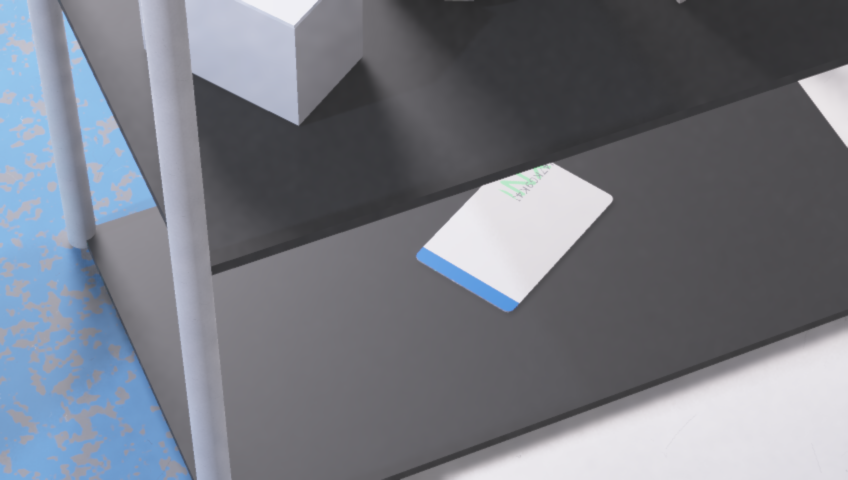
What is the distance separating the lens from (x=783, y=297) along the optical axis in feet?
3.35

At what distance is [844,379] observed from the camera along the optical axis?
100.0 centimetres

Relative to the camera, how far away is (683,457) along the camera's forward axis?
0.97 meters

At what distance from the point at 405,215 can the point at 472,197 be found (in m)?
0.03

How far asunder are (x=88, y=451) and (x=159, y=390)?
41mm

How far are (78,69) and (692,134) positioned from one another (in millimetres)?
304

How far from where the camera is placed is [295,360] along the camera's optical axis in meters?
1.00

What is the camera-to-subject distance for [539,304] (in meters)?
1.02

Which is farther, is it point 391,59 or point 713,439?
point 713,439

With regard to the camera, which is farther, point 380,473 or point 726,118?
point 726,118

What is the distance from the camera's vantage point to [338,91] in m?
0.86

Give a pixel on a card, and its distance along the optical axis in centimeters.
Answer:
(514, 233), 104.3 centimeters

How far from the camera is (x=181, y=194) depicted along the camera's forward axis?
29.75 inches

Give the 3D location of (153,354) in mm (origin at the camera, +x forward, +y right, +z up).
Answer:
(997, -120, -51)

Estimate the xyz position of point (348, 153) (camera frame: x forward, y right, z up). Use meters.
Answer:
(0.836, -0.028, 0.032)

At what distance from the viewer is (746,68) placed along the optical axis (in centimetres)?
86.6

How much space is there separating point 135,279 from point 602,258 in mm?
214

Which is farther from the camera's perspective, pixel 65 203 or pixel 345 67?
pixel 65 203
